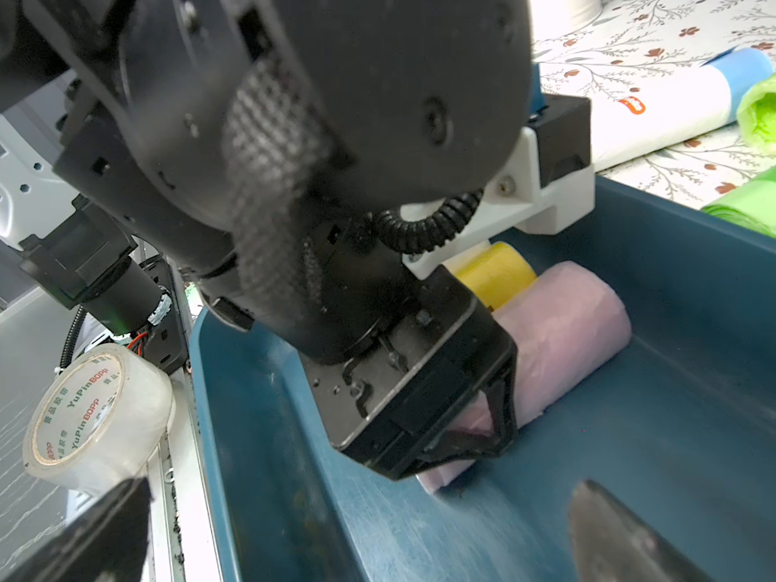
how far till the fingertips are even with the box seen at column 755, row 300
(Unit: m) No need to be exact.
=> Approx. 0.09 m.
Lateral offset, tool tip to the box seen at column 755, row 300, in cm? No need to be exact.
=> Estimate: 16 cm right.
